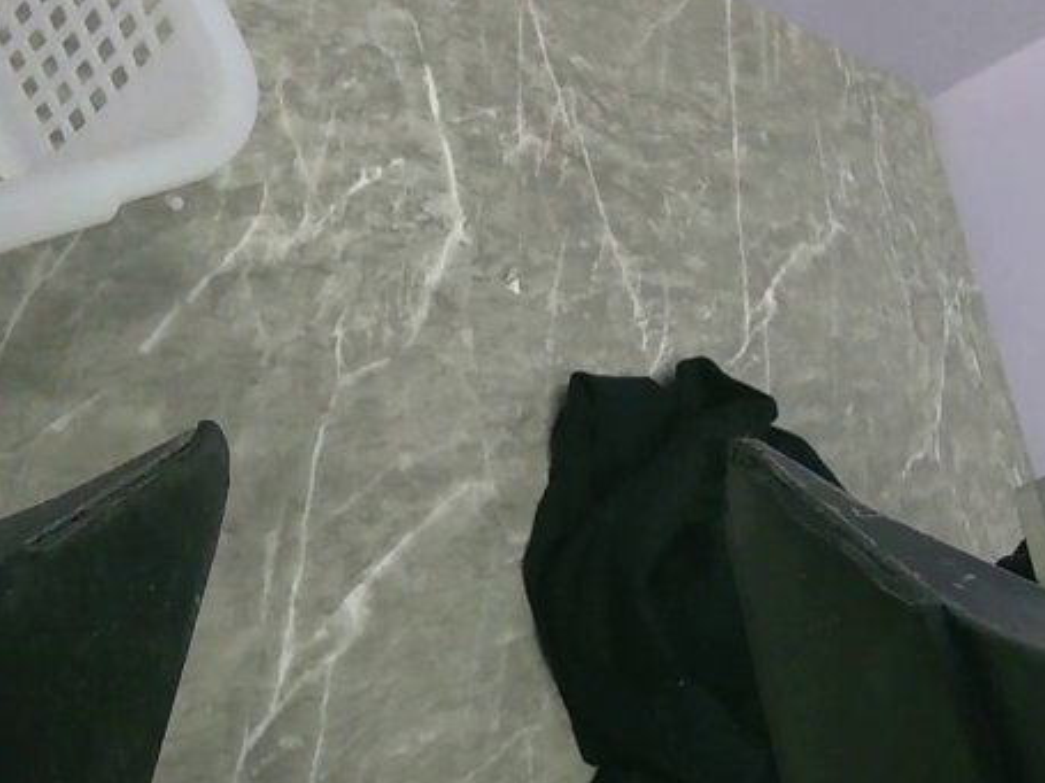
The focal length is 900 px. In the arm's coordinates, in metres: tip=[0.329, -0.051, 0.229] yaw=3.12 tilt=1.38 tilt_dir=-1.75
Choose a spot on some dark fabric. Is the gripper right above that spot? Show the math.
Dark fabric: at (628, 566)
Going straight down, the gripper lands at: (106, 612)
Gap right in the image: about 0.234 m
Gap up in the image: about 0.045 m
Image right, in the arm's axes = (cos(yaw), sin(yaw)) = (cos(3.12), sin(3.12)) = (-1.000, 0.022)
Image up, in the arm's axes = (-sin(yaw), cos(yaw)) = (-0.022, -1.000)
Move = gap right * image right + gap up * image up = 0.234 * (-1.000, 0.022) + 0.045 * (-0.022, -1.000) = (-0.235, -0.040) m
Goal = tip + move = (0.329, -0.051) + (-0.235, -0.040) = (0.094, -0.091) m
Distance to move = sqrt((-0.235)^2 + (-0.040)^2) = 0.238 m
Lined up (within 0.02 m)? 0.238 >= 0.02, so no
